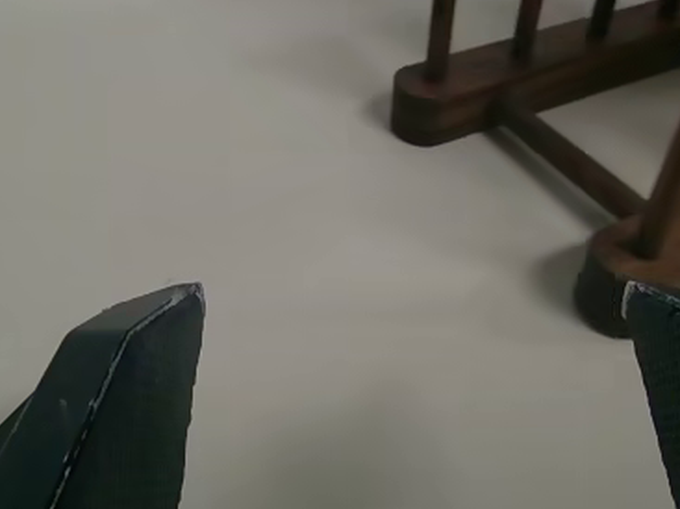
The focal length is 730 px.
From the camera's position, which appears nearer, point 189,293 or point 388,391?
point 189,293

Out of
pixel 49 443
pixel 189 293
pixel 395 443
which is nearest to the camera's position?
pixel 49 443

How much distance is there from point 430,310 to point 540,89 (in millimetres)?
107

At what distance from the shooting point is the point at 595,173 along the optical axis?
20.9cm

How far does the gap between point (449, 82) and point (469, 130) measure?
1.8 cm

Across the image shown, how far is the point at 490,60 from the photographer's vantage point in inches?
9.75

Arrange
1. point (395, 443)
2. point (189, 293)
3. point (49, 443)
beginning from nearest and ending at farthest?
1. point (49, 443)
2. point (189, 293)
3. point (395, 443)

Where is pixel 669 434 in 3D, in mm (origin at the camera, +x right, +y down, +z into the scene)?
(41, 23, 91)

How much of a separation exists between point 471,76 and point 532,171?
38 millimetres

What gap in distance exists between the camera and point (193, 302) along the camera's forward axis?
99mm

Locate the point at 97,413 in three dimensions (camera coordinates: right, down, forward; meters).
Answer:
(-0.022, 0.014, 0.067)

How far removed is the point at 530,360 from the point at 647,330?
0.244ft

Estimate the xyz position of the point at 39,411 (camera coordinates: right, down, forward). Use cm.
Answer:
(-2.8, 1.4, 6.7)

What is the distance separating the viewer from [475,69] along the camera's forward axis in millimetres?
242

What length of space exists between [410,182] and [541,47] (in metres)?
0.078

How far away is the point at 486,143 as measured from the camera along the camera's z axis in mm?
241

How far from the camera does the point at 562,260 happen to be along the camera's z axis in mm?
199

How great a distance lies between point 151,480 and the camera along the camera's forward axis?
3.06 inches

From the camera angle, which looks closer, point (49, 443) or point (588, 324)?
point (49, 443)

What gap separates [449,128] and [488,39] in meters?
0.075

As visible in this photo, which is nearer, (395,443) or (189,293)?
(189,293)

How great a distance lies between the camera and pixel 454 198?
0.219 metres

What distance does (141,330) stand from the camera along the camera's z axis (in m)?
0.080
